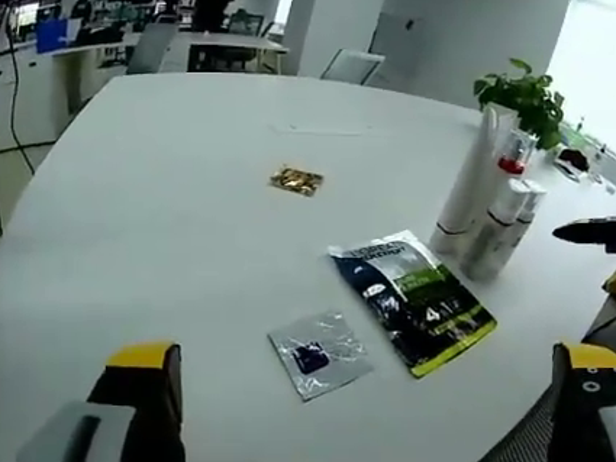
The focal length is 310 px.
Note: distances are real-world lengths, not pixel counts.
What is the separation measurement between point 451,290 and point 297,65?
2.878 m

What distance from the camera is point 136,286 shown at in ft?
0.800

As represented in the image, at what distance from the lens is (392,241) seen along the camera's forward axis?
35.1 cm

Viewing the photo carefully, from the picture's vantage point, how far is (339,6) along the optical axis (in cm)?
233.7

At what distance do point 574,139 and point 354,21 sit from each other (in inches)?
91.72

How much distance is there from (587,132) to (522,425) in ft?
8.403

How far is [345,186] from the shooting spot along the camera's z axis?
1.451 ft

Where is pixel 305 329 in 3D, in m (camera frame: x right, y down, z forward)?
(-0.004, 0.080, 0.241)

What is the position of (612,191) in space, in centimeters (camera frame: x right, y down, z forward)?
(147.5, -16.8, 93.3)

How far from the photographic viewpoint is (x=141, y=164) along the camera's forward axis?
40.2cm

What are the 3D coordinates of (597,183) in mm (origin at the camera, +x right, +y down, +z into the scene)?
(1383, -212, 968)

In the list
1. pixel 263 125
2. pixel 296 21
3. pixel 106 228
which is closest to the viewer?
pixel 106 228

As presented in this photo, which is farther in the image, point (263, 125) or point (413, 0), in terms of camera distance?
point (413, 0)

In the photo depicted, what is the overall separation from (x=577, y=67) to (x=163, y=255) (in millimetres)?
2850

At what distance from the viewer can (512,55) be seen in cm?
192.2

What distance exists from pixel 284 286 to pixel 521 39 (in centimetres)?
293.3

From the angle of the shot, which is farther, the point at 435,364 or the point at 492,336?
the point at 492,336

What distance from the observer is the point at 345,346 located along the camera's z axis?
233 millimetres

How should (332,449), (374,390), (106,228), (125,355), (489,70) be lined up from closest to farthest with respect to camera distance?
(125,355), (332,449), (374,390), (106,228), (489,70)

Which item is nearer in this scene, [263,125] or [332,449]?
[332,449]

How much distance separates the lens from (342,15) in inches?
94.88

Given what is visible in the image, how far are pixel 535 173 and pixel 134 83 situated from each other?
51.01 inches

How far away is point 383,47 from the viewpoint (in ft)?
10.589
